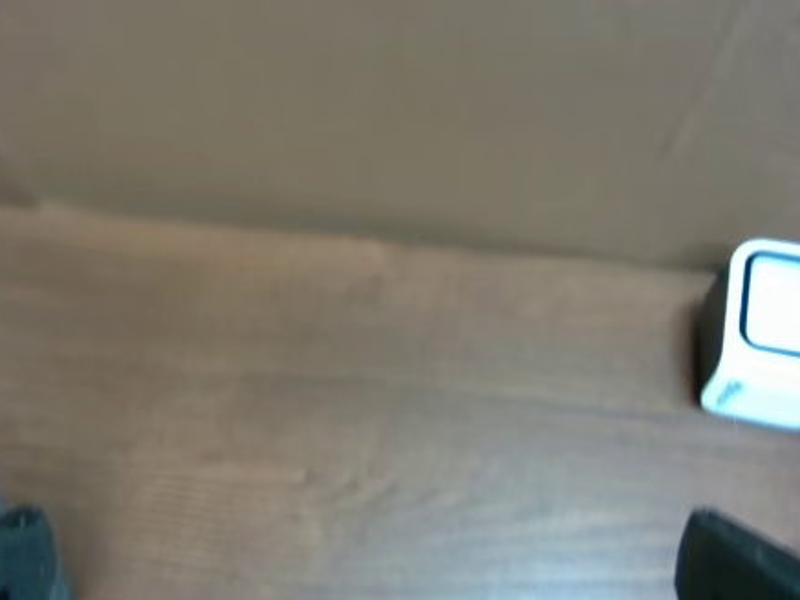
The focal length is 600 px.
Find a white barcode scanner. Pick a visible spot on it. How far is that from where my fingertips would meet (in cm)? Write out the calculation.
Where the fingertips would meet: at (353, 542), depth ≈ 9.5 cm
White barcode scanner: at (778, 319), depth ≈ 44.9 cm
Ahead = object depth - fingertip depth = 44.9 - 9.5 = 35.4 cm
Right of the fingertips ≈ 32.1 cm
Down from the fingertips ≈ -4.4 cm
Distance = √(ahead² + right² + down²) = √(35.4² + 32.1² + (-4.4)²) = 48.0 cm
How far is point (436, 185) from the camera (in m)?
0.564
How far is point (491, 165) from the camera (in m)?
0.534
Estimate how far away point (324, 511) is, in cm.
45.2
